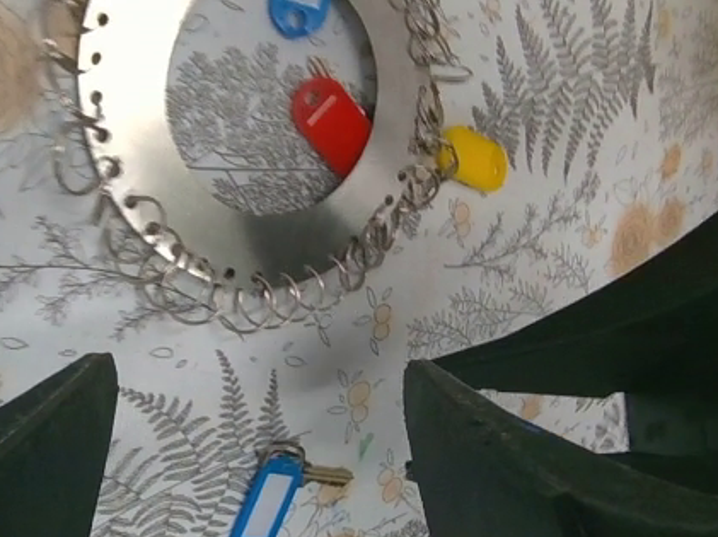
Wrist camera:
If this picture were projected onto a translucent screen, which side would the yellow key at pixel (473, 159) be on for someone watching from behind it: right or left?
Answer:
left
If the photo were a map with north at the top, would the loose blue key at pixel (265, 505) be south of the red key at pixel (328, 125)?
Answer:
yes
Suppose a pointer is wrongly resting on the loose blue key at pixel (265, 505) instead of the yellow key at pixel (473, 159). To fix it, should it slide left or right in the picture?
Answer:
right
